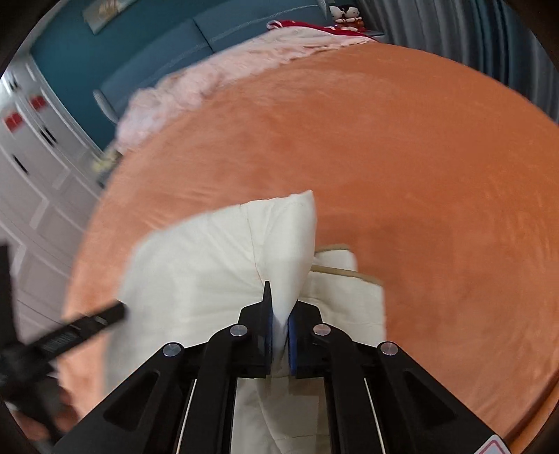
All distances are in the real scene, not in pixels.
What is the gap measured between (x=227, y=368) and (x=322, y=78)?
2.496ft

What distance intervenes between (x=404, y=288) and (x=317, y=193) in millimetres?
165

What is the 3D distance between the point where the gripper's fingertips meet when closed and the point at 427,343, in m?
0.140

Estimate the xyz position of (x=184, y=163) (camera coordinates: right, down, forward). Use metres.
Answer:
(-0.261, -0.192, 0.528)

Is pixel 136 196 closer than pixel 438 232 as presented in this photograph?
No

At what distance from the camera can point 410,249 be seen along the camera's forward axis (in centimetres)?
19.2

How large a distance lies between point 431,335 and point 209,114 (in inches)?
36.15

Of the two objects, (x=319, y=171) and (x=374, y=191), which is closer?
(x=374, y=191)

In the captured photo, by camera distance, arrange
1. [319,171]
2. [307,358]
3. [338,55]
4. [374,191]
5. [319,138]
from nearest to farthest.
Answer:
[307,358]
[374,191]
[319,171]
[319,138]
[338,55]

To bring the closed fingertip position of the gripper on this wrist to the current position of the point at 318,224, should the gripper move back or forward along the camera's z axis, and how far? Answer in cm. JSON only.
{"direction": "forward", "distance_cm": 12.3}

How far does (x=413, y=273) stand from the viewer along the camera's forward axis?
17.8 centimetres

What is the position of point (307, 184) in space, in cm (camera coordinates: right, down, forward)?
(3.8, -6.9, 29.7)

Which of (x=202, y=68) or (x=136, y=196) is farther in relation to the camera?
(x=202, y=68)

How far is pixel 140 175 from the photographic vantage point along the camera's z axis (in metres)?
0.673

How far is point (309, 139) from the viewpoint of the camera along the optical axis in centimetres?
36.4

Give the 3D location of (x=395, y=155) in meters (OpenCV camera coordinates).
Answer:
(0.168, -0.116, 0.270)

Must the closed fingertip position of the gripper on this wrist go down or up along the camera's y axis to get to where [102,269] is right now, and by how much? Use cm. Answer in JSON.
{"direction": "down", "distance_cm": 5.7}

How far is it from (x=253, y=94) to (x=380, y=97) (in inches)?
19.21

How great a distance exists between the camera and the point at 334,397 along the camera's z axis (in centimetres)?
4.6

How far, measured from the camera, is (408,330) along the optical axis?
0.495 feet

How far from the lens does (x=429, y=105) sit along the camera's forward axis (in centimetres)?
31.2

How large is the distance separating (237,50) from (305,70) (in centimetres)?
61.8

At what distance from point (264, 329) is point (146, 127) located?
140.8cm

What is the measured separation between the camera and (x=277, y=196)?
0.307 m

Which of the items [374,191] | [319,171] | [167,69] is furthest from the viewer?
[167,69]

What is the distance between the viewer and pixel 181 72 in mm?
1006

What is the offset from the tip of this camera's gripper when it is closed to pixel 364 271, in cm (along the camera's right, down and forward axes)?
(8.1, 0.0, 7.0)
